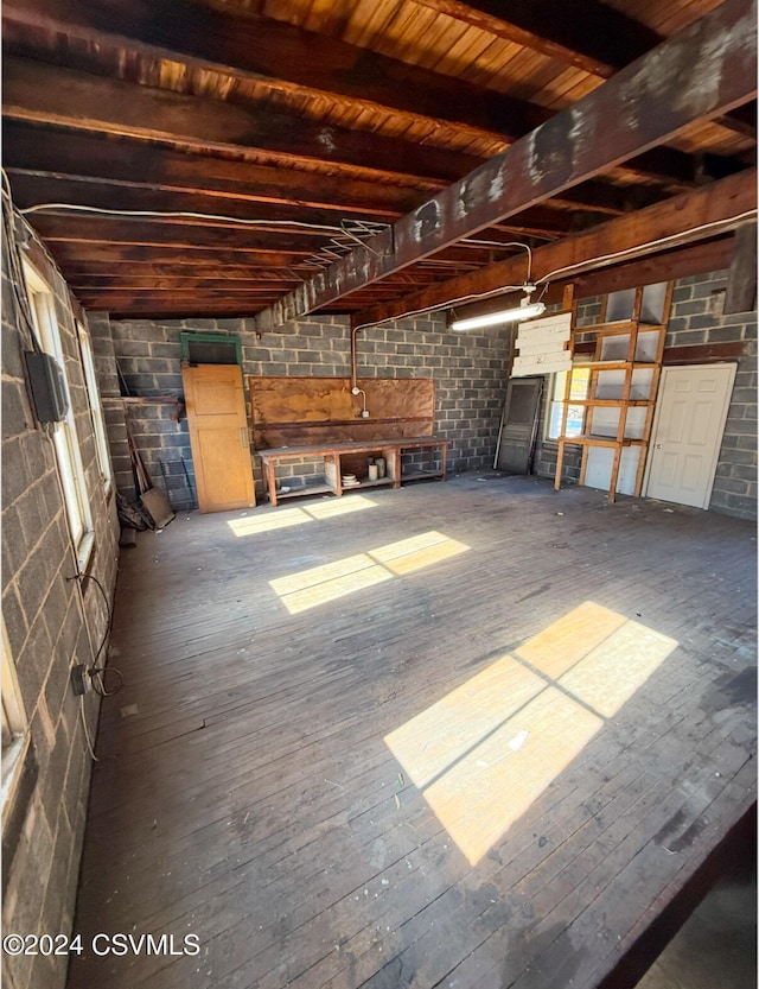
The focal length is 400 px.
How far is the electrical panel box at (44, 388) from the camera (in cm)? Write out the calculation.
Edges: (39, 351), (55, 423)
Real size ≈ 30.2 cm
Size in the image = sqrt((55 - 39)^2 + (423 - 351)^2) = 74 px
Depth = focal length * real size / size in the image = 400 * 30.2 / 74 = 163.2 cm
